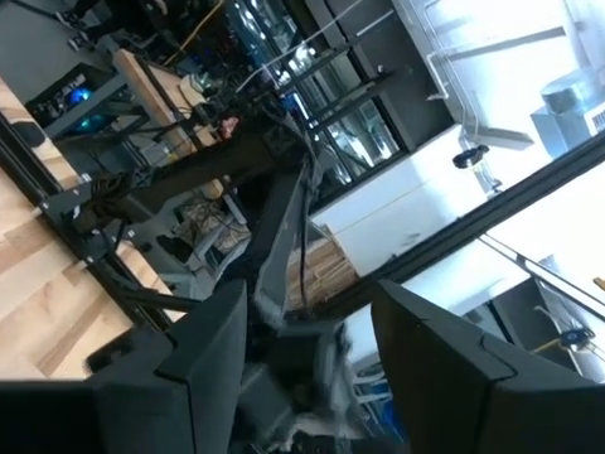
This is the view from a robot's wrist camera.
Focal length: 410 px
* **3D distance between point (74, 328) and point (100, 324) (inches):** 3
* **farther one between point (202, 407) and point (64, 293):** point (64, 293)
* **point (4, 86) farther than point (443, 348) by (inches):** 31
